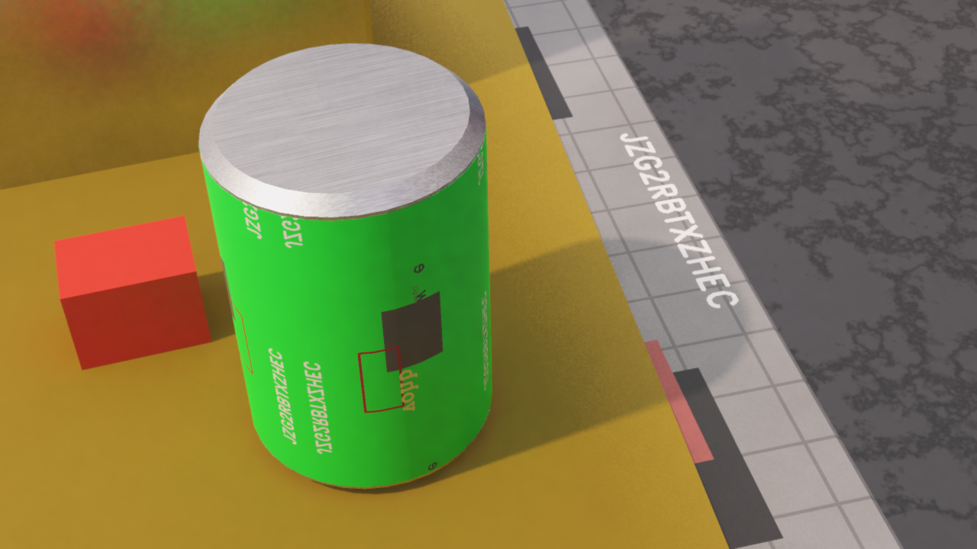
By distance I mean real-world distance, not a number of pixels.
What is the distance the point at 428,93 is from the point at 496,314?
0.379 feet

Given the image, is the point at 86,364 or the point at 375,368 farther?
the point at 86,364

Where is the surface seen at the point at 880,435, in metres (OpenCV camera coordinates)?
(0.351, 0.144, 1.223)

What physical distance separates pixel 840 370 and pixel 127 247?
96.4 centimetres

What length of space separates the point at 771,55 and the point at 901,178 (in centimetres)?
26.8

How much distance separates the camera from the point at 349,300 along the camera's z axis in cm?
34.5

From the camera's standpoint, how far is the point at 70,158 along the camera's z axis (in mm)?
508

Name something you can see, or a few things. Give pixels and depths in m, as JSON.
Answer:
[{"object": "block", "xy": [130, 292], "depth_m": 0.423}]

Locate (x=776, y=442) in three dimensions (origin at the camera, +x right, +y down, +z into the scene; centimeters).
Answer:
(8.7, 5.1, 41.2)

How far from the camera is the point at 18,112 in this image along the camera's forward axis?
0.49m

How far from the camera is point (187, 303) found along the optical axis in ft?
1.42

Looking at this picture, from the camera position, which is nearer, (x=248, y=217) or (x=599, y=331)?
(x=248, y=217)

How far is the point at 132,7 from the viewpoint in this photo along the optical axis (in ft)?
1.56

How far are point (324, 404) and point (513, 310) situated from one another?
0.10 meters

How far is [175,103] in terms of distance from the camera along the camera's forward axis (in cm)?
50.6

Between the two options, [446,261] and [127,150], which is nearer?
[446,261]

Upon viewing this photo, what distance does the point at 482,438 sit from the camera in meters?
0.41

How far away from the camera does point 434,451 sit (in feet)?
1.29
